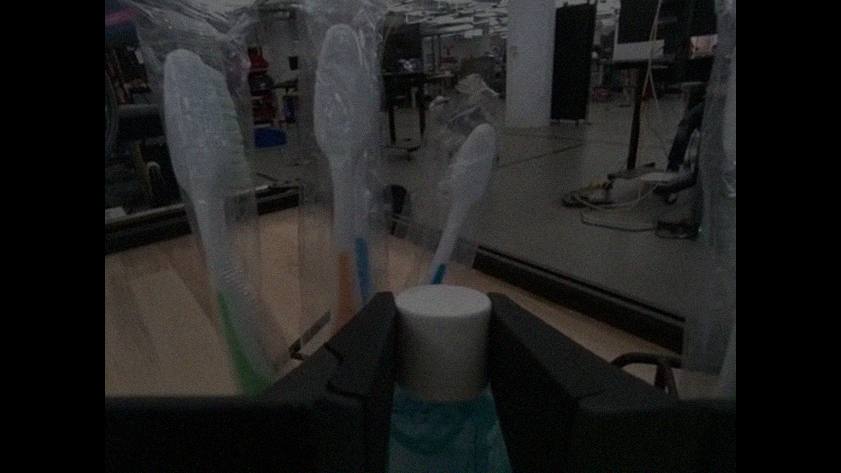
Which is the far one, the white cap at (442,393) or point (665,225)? Point (665,225) is deeper.
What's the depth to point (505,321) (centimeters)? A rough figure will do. The camera is 9 cm from point (505,321).
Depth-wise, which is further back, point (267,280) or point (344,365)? I'd go with point (267,280).
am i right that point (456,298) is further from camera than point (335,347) Yes.
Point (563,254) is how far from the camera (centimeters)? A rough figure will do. 233 cm from the camera.
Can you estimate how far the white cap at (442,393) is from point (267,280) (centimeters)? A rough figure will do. Best guess: 33 cm.
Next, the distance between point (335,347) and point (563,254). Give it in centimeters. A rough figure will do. The distance is about 239 cm.
